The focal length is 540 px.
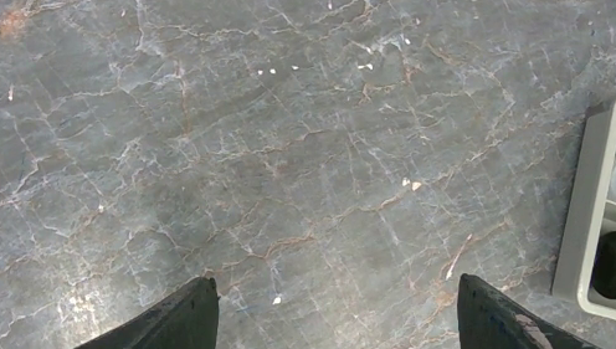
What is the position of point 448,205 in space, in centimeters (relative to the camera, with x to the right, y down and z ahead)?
(9.0, 2.0, 33.8)

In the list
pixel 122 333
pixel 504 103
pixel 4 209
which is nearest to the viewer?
pixel 122 333

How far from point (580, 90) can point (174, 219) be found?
29.0 cm

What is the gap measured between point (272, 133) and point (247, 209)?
4.6 centimetres

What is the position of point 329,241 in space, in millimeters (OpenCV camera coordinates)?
(13, 40, 316)

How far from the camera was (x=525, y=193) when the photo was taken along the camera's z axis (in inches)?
13.90

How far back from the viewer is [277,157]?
0.315m

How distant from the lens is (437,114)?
0.343 meters

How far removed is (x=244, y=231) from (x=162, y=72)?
9.8cm

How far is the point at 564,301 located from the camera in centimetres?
35.0

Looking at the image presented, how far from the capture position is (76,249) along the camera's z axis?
0.929 feet

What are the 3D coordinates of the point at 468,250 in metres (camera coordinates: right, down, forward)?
(0.104, 0.049, 0.337)

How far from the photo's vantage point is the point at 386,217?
1.070ft

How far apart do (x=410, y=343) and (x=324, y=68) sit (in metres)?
0.175

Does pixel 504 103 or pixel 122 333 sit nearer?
pixel 122 333

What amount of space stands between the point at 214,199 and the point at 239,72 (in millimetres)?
74

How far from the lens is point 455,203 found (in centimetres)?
33.9

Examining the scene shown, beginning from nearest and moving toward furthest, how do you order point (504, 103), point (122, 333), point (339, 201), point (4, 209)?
point (122, 333) < point (4, 209) < point (339, 201) < point (504, 103)

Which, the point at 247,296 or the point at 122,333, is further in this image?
the point at 247,296

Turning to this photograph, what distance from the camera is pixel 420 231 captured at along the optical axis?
0.331 meters

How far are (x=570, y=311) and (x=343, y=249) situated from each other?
0.558ft

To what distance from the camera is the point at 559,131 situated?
366mm
